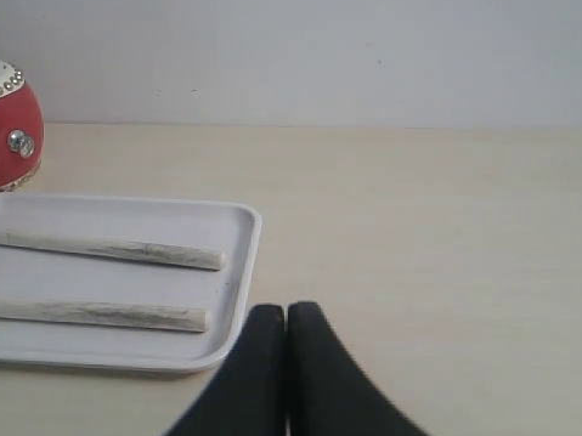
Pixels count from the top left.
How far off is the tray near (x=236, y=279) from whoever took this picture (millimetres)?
449 mm
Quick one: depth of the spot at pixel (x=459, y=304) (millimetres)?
434 mm
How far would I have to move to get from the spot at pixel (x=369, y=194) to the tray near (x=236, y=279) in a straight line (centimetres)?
17.6 cm
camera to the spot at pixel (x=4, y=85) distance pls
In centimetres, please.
51.8 cm
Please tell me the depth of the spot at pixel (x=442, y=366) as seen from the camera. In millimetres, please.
384 mm
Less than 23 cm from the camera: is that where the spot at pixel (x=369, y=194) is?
no
